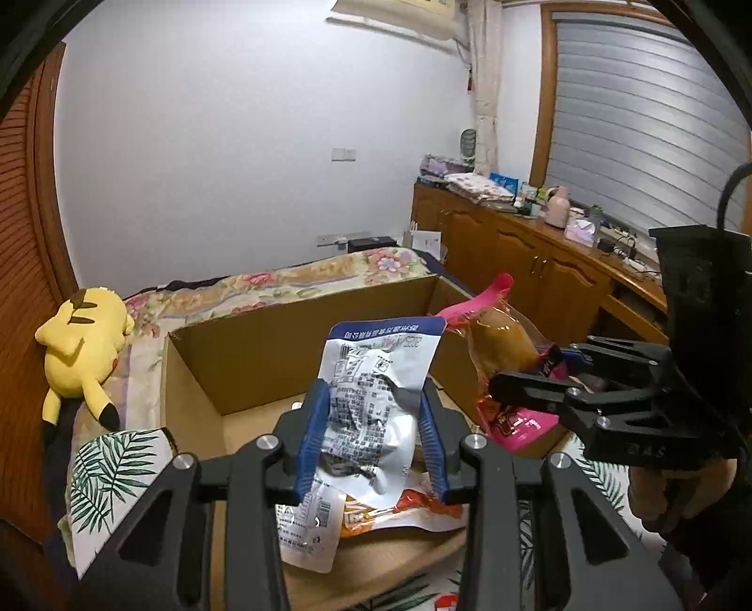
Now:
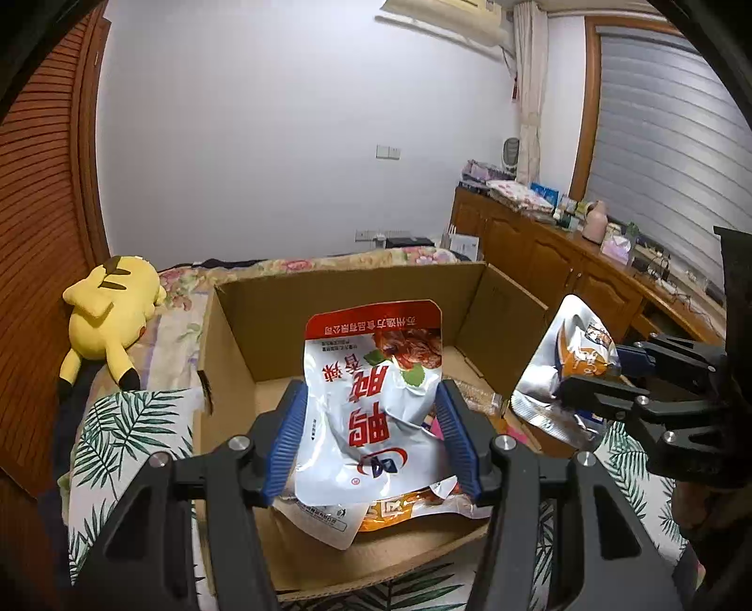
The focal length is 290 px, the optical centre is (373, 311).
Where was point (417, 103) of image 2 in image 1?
[371, 102]
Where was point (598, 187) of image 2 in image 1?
[558, 172]
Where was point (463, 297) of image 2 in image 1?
[416, 312]
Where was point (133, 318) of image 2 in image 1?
[104, 352]
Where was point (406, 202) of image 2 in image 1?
[365, 202]
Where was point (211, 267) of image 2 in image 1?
[175, 289]
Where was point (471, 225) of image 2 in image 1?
[432, 220]
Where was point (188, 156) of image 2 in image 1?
[145, 176]
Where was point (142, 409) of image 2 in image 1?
[123, 452]
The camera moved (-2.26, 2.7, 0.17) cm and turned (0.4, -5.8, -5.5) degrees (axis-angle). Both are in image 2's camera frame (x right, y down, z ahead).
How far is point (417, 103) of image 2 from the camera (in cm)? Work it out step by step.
Match in image 1: (371, 102)
Lens distortion: too large to triangulate
Estimated depth ~ 156.7 cm
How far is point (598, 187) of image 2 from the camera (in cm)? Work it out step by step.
Match in image 1: (558, 172)
Lens distortion: too large to triangulate
Estimated depth ~ 130.6 cm
